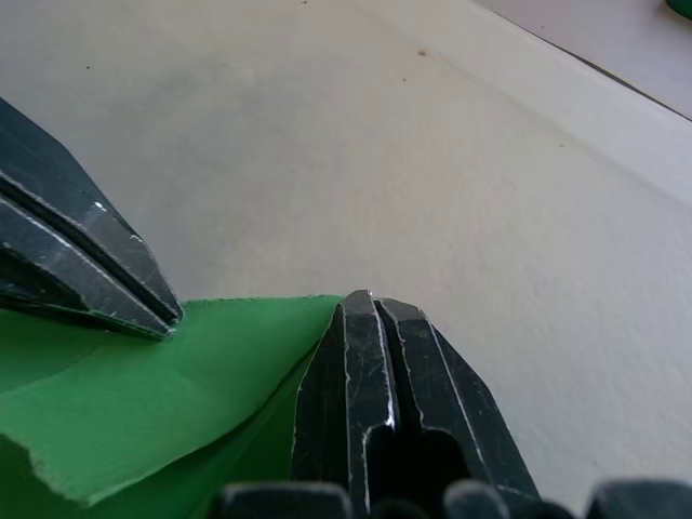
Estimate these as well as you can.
distance camera the surface at [530, 62]
Measure in cm. Answer in JSON.
Answer: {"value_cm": 15.8}
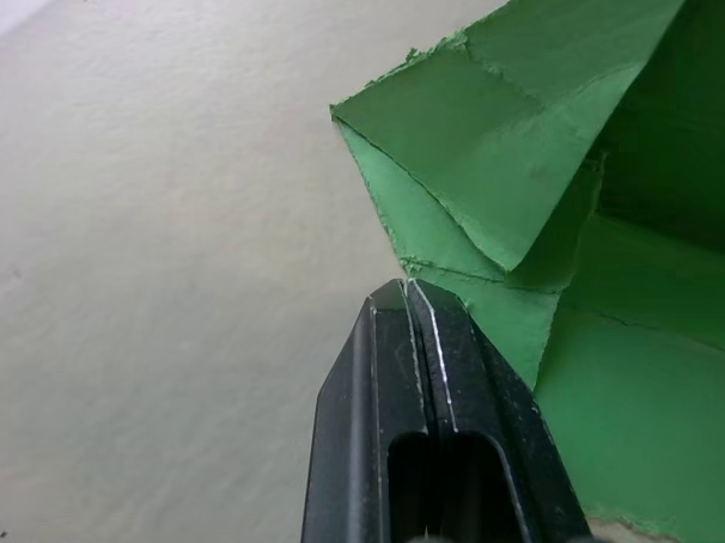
distance camera the surface at [227, 154]
Measure in cm. Answer in JSON.
Answer: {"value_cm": 12.5}
